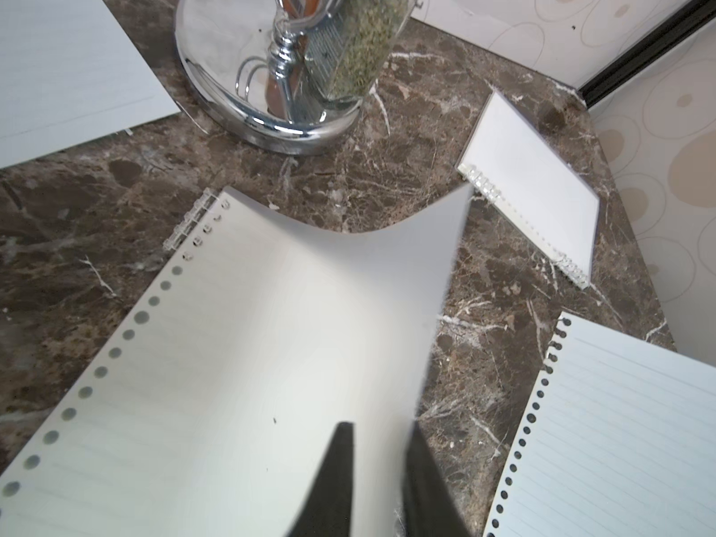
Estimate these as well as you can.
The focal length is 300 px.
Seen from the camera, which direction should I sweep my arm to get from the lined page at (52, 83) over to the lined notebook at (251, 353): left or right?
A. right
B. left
A
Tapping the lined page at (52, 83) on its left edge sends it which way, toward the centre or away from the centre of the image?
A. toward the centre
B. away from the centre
A
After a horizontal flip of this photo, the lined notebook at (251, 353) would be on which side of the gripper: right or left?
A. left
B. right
B
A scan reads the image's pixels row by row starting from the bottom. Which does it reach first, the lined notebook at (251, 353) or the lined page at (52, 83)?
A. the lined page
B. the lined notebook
B
